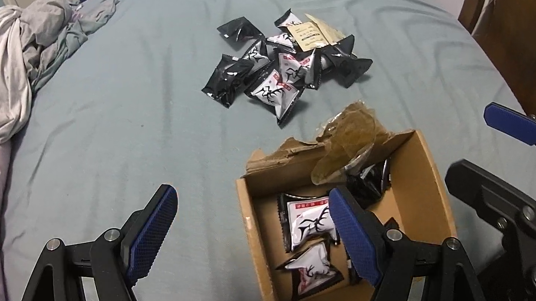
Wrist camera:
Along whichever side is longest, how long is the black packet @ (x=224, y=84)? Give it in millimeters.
roughly 65 millimeters
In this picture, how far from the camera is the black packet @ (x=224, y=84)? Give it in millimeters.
roughly 293 millimeters
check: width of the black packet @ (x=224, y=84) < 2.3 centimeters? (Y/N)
N
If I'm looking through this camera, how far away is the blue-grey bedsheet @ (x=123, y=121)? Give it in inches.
roughly 11.8 inches
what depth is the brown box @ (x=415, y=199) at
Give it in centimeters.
roughly 18.2 centimeters
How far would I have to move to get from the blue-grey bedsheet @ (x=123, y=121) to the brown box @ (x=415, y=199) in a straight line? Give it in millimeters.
roughly 385 millimeters
